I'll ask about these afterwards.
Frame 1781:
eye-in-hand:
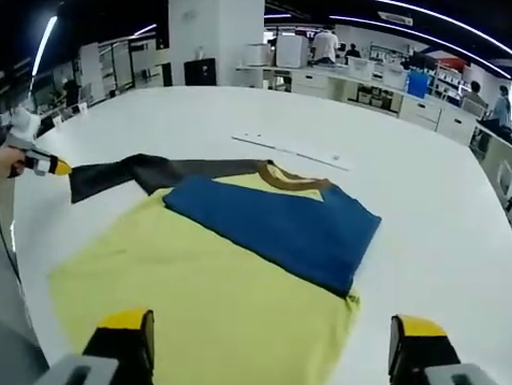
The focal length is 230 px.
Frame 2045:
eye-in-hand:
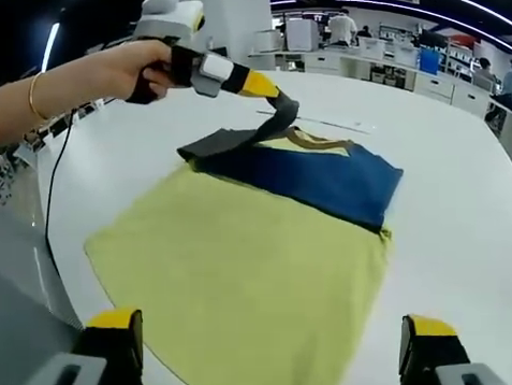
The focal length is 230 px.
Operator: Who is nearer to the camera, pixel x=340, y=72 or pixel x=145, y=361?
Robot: Pixel x=145, y=361
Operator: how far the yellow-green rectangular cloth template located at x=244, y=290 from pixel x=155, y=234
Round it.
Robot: 15 centimetres
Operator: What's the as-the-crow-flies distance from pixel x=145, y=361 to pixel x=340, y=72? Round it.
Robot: 251 centimetres
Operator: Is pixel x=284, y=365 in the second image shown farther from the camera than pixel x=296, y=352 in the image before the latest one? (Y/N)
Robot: N
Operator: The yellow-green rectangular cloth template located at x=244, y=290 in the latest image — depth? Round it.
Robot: 20 centimetres
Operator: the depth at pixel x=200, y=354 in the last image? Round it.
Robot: 15 centimetres
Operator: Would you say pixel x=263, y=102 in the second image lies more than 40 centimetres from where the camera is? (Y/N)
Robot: Y
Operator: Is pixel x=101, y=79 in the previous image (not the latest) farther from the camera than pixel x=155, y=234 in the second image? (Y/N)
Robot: Y
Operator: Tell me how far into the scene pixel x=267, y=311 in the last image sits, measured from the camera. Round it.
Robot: 18 centimetres
